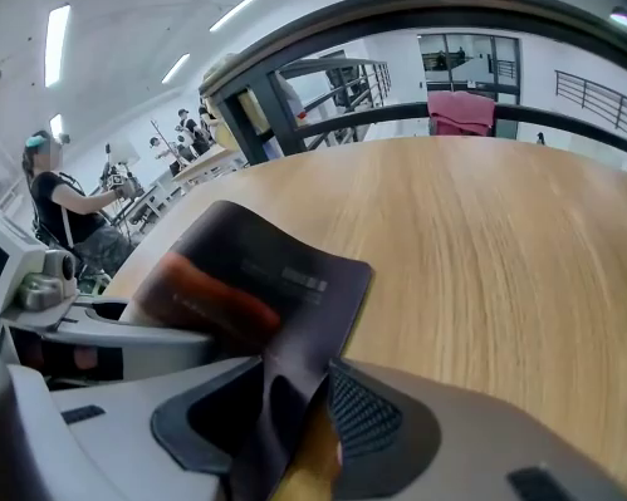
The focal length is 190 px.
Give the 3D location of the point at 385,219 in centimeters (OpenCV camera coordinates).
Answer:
(6.7, -3.0, 17.3)

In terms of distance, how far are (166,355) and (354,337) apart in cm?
11.6

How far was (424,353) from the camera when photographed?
0.092 metres

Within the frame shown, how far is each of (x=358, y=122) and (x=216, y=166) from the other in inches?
35.69

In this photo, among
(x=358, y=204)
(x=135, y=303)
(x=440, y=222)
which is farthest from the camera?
(x=358, y=204)

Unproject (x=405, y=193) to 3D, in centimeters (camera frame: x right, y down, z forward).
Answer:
(9.6, -6.0, 18.8)

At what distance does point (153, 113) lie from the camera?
11.946 ft

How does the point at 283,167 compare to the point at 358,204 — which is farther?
the point at 283,167

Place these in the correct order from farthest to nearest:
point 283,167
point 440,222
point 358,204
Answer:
point 283,167 → point 358,204 → point 440,222

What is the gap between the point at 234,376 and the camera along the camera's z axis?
0.066 metres

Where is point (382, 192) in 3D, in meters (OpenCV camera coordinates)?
(0.076, -0.064, 0.201)

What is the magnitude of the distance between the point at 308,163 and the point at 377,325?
11.67 inches

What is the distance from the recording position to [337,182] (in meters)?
0.246

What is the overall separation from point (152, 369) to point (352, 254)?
0.164 metres

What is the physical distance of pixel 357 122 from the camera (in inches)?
15.53

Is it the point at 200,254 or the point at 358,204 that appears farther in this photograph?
the point at 358,204

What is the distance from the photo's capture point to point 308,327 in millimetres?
123

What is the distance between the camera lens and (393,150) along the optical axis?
0.864 feet

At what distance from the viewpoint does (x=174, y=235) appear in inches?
13.46

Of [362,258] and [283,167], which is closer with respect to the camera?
[362,258]

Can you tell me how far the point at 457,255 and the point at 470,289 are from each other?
0.095 feet

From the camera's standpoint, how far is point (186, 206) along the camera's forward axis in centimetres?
44.5

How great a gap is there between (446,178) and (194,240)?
0.254 metres
